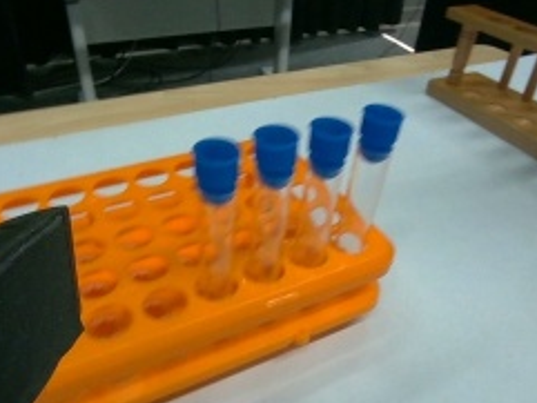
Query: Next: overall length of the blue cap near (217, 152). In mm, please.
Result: 21 mm.
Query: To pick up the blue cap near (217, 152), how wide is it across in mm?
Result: 13 mm.
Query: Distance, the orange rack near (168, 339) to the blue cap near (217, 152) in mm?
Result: 74 mm.
